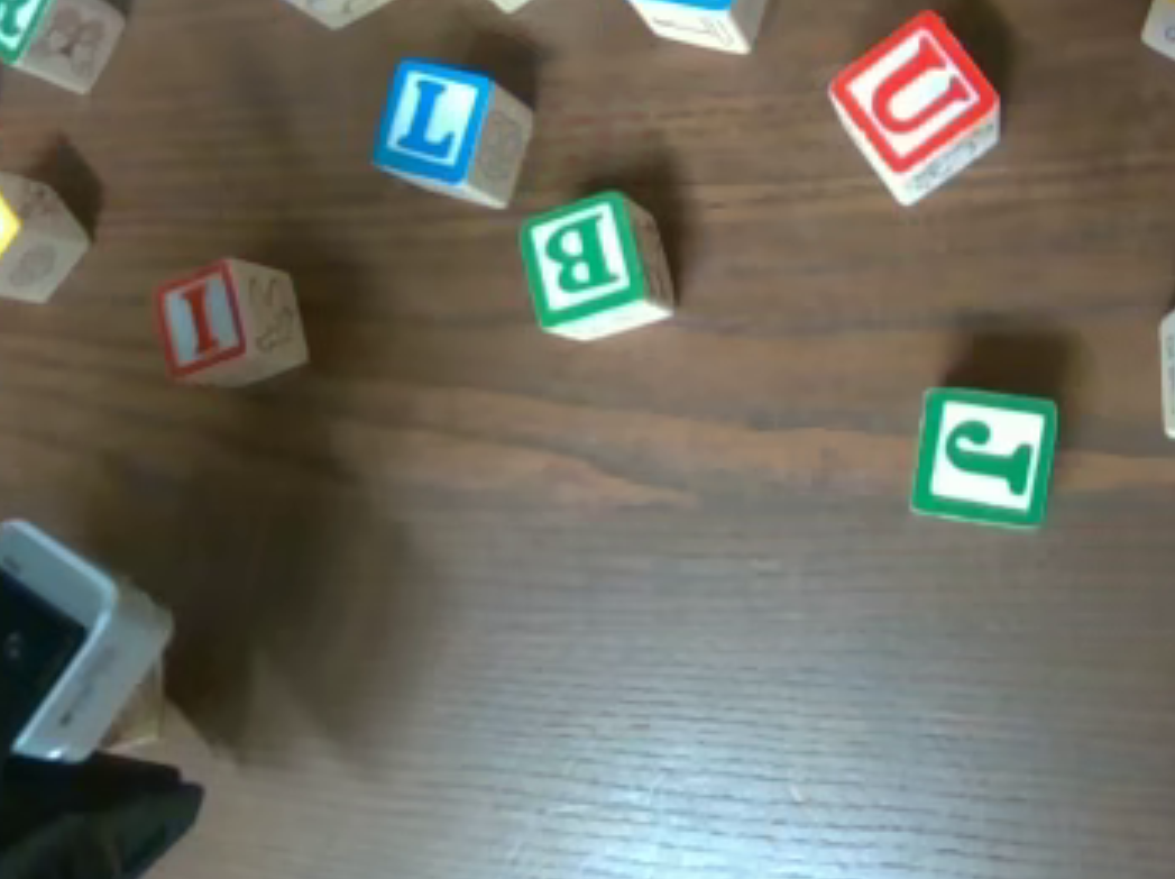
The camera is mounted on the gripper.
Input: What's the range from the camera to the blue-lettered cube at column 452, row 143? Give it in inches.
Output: approx. 11.7 in
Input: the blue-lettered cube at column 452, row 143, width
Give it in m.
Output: approx. 0.040 m
